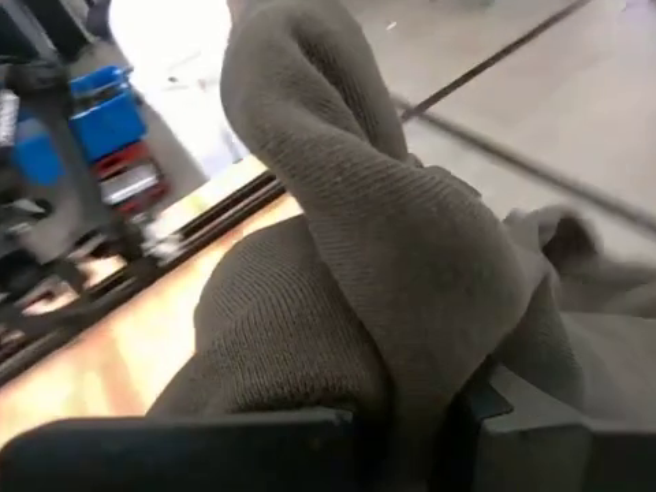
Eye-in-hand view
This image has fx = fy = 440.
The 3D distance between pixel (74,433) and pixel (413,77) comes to 282 cm.
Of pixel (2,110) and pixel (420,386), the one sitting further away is pixel (2,110).
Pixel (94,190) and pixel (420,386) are 81 cm apart.
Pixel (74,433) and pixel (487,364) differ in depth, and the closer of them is pixel (74,433).
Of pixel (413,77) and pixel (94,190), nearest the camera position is pixel (94,190).
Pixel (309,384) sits 7 cm from the camera.
